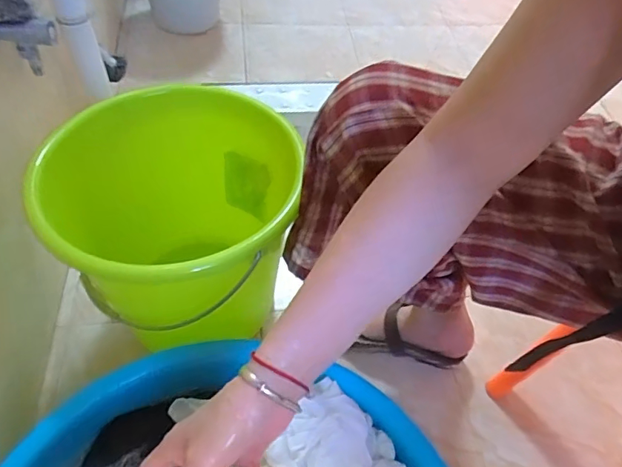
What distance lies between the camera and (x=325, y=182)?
0.520 m

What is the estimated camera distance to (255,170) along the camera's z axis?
0.719 m

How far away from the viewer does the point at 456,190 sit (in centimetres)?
33.3

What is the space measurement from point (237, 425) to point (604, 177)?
37.5cm

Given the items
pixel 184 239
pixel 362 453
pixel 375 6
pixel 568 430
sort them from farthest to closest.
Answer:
pixel 375 6, pixel 184 239, pixel 568 430, pixel 362 453

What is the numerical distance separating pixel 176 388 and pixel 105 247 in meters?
0.328

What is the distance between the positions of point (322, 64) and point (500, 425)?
3.225 ft

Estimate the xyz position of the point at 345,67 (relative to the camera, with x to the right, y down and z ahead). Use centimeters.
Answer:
(9.4, -45.8, 130.0)

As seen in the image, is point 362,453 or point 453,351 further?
point 453,351

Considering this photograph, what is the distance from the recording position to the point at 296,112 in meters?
1.125

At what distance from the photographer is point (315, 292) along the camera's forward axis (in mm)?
342

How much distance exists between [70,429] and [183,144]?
0.399m

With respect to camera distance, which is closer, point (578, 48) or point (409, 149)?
point (578, 48)

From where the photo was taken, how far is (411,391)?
69.3cm

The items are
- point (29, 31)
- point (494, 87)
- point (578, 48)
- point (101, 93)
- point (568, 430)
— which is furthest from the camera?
point (101, 93)

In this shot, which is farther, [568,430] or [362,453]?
[568,430]

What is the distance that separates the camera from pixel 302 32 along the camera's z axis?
134.2 cm

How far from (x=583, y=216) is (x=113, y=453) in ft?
1.801

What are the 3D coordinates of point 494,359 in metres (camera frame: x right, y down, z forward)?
(0.300, 0.205, 0.768)

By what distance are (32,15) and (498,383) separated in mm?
818

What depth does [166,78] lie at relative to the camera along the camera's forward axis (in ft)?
3.844

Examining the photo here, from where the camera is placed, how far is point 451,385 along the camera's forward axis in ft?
2.329

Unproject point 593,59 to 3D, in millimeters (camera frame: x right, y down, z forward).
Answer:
(153, -94, 254)
